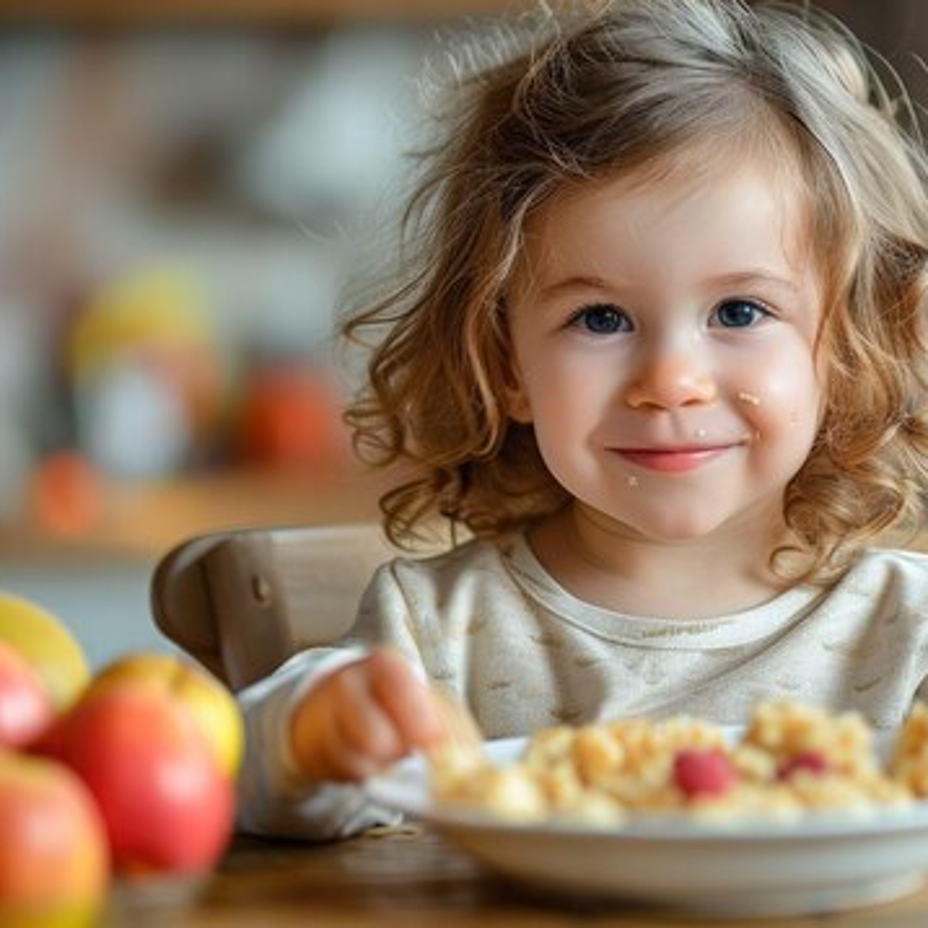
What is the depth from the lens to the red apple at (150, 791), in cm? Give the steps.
Opposite edges: (91, 690), (200, 873)
True size parallel to the image plane: about 5.3 cm
Size in pixels = sqrt((200 - 91)^2 + (873 - 690)^2) = 213 px
Focal length: about 3930 px
Distance from the camera = focal length * true size / size in pixels = 3930 * 5.3 / 213 = 97.8 cm
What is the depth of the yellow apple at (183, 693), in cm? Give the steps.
Opposite edges: (96, 673), (243, 753)
True size parallel to the image plane: about 4.3 cm
Size in pixels = sqrt((243 - 96)^2 + (753 - 673)^2) = 167 px
Distance from the camera = focal length * true size / size in pixels = 3930 * 4.3 / 167 = 101.2 cm
